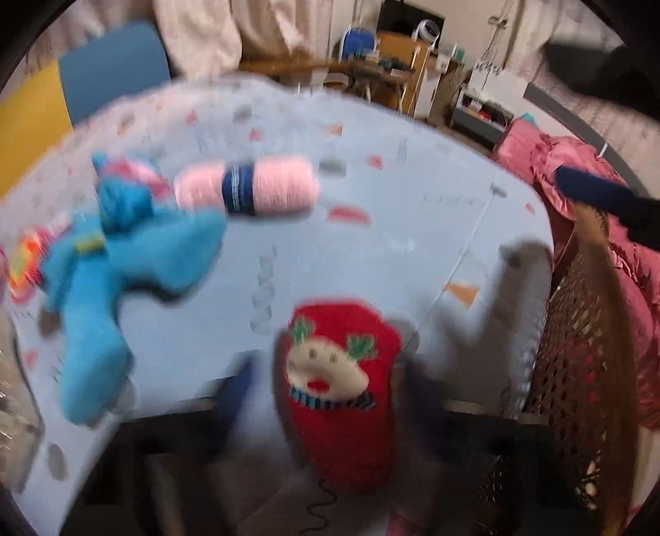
[request] What depth does the camera see the surface at (234, 489) at in centimetres? No need to be exact. Answer in JSON.
[reply] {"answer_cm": 10}
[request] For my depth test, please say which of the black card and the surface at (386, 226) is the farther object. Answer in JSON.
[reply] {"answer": null}
[request] Do you have the red sock in sight? Answer in JSON.
[reply] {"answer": true}
